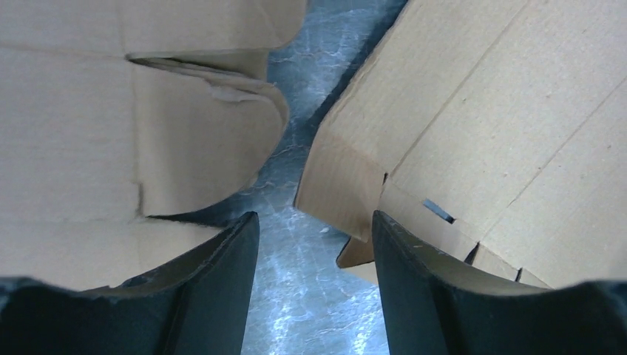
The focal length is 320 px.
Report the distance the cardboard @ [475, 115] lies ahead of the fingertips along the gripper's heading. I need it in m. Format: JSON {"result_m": 0.052}
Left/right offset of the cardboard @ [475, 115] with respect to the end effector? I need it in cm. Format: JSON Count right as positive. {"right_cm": 8.6}
